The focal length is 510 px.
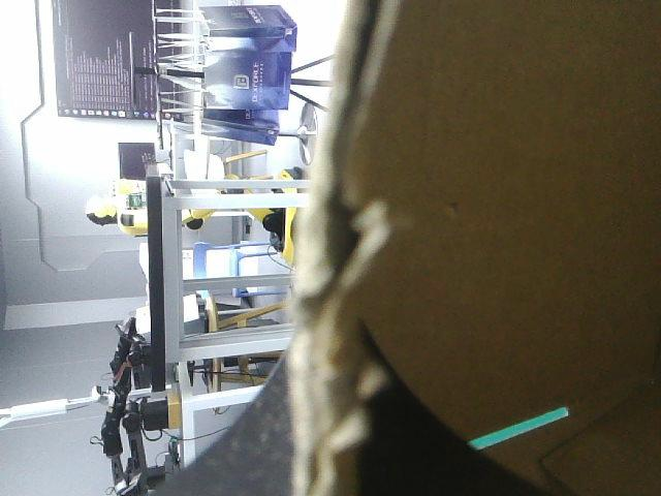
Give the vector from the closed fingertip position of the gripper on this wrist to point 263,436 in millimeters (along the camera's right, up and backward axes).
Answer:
(-10, 1, 48)

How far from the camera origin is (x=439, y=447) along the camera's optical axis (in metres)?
0.068

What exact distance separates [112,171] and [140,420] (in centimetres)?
311.6

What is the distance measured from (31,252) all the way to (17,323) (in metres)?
0.667

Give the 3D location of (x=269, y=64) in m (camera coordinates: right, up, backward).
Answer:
(-0.244, 0.672, -2.178)

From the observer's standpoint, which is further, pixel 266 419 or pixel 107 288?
pixel 107 288

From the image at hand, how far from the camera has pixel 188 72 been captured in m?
2.369

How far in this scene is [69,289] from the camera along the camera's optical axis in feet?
16.250

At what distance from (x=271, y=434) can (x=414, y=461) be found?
0.068ft

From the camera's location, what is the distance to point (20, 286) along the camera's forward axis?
15.975 ft

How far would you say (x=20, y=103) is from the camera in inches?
177.95

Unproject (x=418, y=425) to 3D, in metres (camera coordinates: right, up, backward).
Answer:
(0.013, -0.029, -0.074)

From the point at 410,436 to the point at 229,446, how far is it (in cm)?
2.5

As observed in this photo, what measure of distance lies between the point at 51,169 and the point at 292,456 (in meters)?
5.271

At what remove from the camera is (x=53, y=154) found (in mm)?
4658

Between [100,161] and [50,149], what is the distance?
1.445ft

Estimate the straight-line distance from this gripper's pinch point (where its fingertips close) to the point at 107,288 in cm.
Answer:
537.0

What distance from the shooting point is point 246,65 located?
2182 millimetres

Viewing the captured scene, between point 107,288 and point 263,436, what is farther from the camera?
point 107,288

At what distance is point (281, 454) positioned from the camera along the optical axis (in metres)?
0.067

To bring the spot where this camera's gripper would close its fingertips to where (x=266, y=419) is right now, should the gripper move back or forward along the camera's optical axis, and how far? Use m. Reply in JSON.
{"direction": "back", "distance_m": 0.043}

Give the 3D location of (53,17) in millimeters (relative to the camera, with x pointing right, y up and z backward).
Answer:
(-2320, 1748, -4385)

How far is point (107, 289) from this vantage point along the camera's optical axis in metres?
5.011
